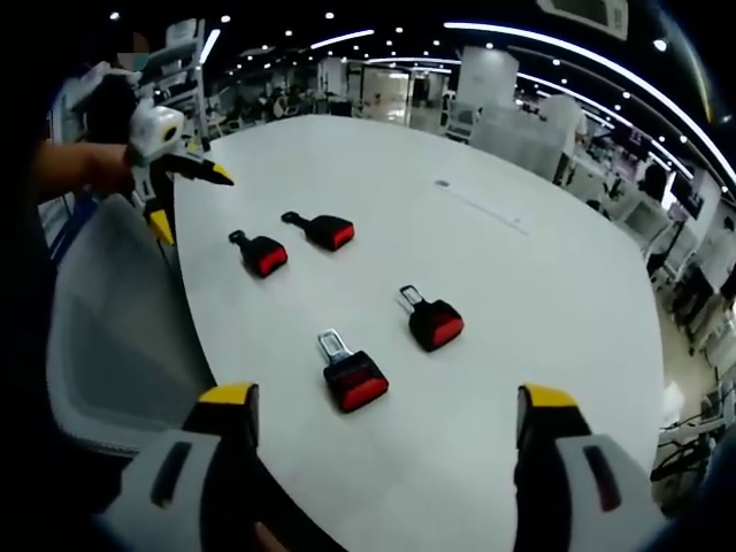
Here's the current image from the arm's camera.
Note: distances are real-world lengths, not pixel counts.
dist point (381, 406) to point (271, 326)?
Just about 15.5 centimetres.

Depth reading at point (271, 326)?
26.8 centimetres, roughly.

What depth would a depth sensor at the camera report for point (275, 112)?
The camera is 377.9 centimetres from point (275, 112).

